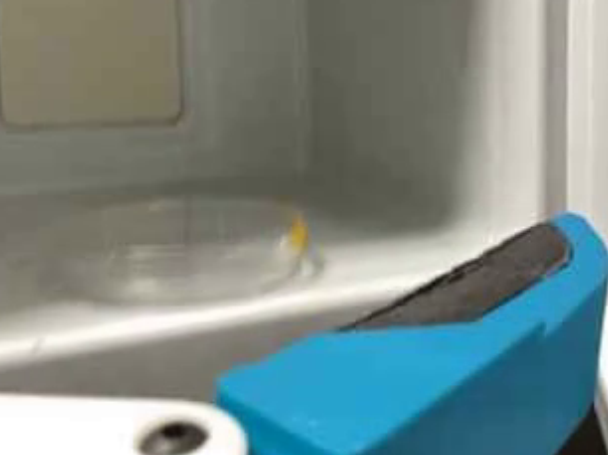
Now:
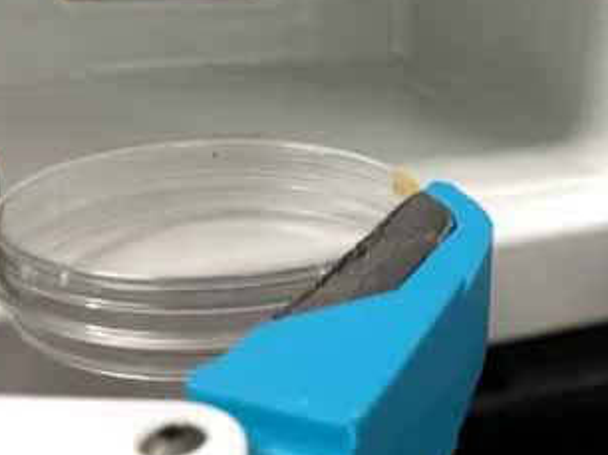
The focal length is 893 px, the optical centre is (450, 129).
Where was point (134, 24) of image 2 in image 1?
[68, 150]
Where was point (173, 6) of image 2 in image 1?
[104, 134]
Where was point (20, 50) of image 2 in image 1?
out of view
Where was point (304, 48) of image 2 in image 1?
[219, 166]
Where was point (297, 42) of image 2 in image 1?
[212, 161]
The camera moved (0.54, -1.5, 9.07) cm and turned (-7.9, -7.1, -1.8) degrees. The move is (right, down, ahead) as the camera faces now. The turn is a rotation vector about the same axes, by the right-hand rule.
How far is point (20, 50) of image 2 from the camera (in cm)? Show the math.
Same point in image 1: out of view, so can't triangulate
Depth by eye ≈ 44.8 cm
